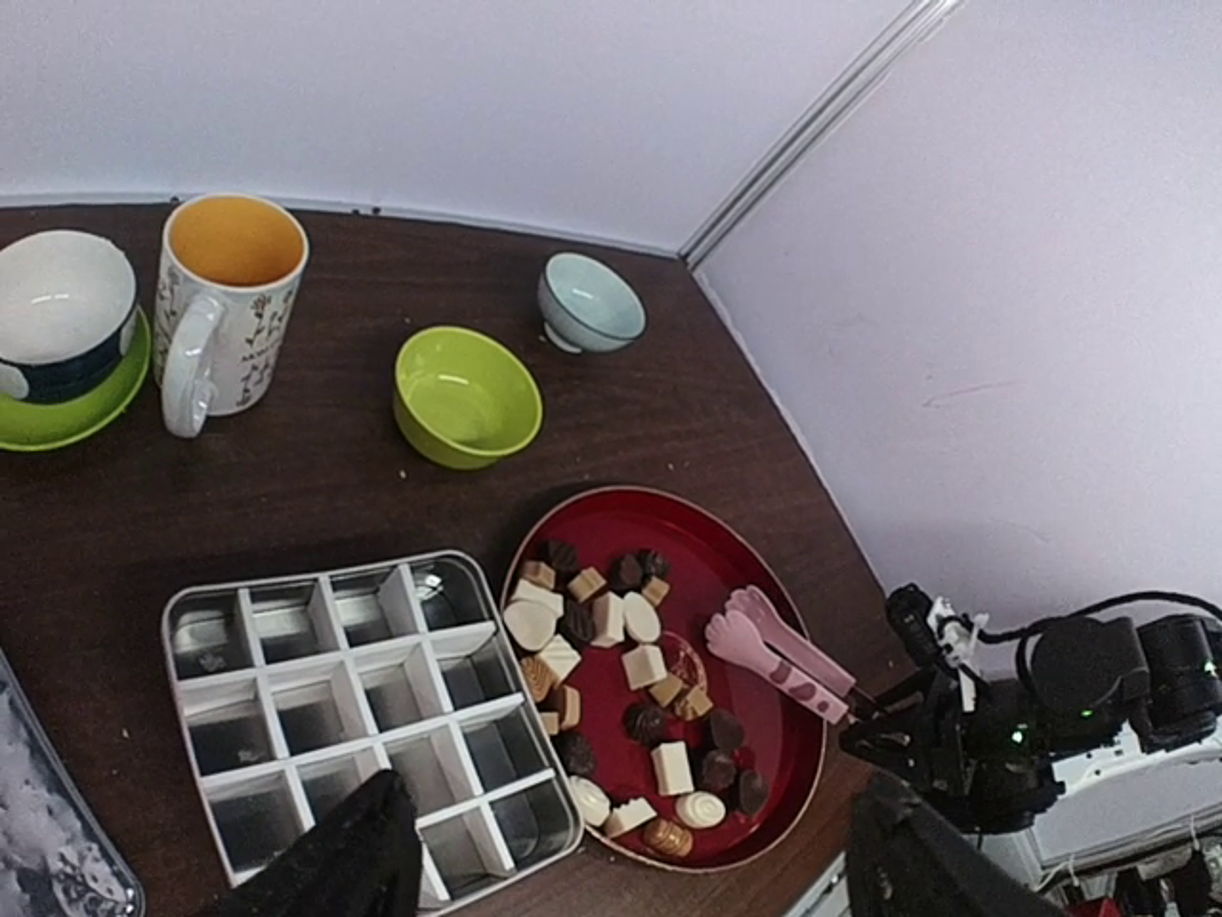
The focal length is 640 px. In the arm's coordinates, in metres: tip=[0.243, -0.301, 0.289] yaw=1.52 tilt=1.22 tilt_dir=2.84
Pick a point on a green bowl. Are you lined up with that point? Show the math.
Green bowl: pixel (468, 402)
Spot straight below the gripper: (331, 870)
Gap right in the picture ≈ 0.020 m
Gap up in the picture ≈ 0.342 m
Picture right, in the arm's axes = (cos(yaw), sin(yaw)) = (cos(1.52), sin(1.52)) = (0.051, 0.999)
Picture up, in the arm's axes = (-sin(yaw), cos(yaw)) = (-0.999, 0.051)
Move = gap right * picture right + gap up * picture up = 0.020 * (0.051, 0.999) + 0.342 * (-0.999, 0.051) = (-0.341, 0.037) m
Goal = tip + move = (0.243, -0.301) + (-0.341, 0.037) = (-0.098, -0.264) m
Length of the move = sqrt((-0.341)^2 + 0.037^2) = 0.343 m
Lined up (within 0.02 m)? 0.343 >= 0.02, so no
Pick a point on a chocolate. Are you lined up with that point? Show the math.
Chocolate: pixel (646, 717)
Spot straight below the gripper: (331, 870)
Gap right in the picture ≈ 0.187 m
Gap up in the picture ≈ 0.132 m
Picture right, in the arm's axes = (cos(yaw), sin(yaw)) = (cos(1.52), sin(1.52)) = (0.051, 0.999)
Picture up, in the arm's axes = (-sin(yaw), cos(yaw)) = (-0.999, 0.051)
Move = gap right * picture right + gap up * picture up = 0.187 * (0.051, 0.999) + 0.132 * (-0.999, 0.051) = (-0.122, 0.194) m
Goal = tip + move = (0.243, -0.301) + (-0.122, 0.194) = (0.121, -0.107) m
Length of the move = sqrt((-0.122)^2 + 0.194^2) = 0.229 m
Lined up (within 0.02 m)? 0.229 >= 0.02, so no
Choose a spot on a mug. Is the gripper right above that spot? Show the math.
Mug: pixel (235, 249)
Spot straight below the gripper: (331, 870)
Gap right in the picture ≈ -0.176 m
Gap up in the picture ≈ 0.302 m
Picture right, in the arm's axes = (cos(yaw), sin(yaw)) = (cos(1.52), sin(1.52)) = (0.051, 0.999)
Picture up, in the arm's axes = (-sin(yaw), cos(yaw)) = (-0.999, 0.051)
Move = gap right * picture right + gap up * picture up = -0.176 * (0.051, 0.999) + 0.302 * (-0.999, 0.051) = (-0.311, -0.160) m
Goal = tip + move = (0.243, -0.301) + (-0.311, -0.160) = (-0.068, -0.461) m
Length of the move = sqrt((-0.311)^2 + (-0.160)^2) = 0.350 m
Lined up (within 0.02 m)? 0.350 >= 0.02, so no
